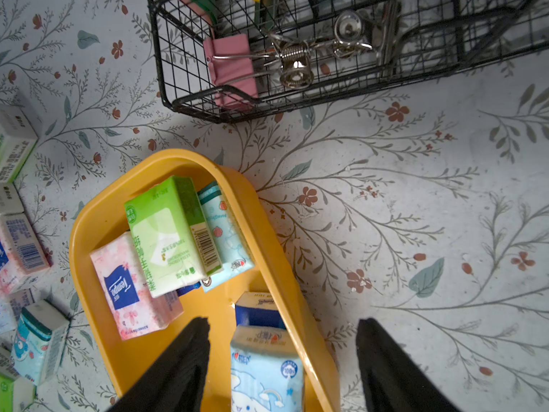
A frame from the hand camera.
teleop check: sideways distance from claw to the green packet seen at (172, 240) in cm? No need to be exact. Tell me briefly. 8 centimeters left, more or less.
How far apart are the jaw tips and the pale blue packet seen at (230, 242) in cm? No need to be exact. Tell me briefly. About 12 centimeters straight-line.
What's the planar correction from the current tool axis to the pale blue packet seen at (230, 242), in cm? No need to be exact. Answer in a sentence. The gripper should go 5 centimeters left and 4 centimeters down.
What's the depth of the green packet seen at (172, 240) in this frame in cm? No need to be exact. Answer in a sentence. Its depth is about 18 centimeters.
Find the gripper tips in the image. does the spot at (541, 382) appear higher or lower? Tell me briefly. The spot at (541, 382) is lower in the image.
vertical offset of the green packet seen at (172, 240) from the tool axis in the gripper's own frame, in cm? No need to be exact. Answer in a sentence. The TCP, moving up or down in the gripper frame to center on the green packet seen at (172, 240), needs to go 2 centimeters down.
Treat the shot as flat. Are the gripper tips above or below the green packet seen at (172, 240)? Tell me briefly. The gripper tips appear below the green packet seen at (172, 240) in the shot.
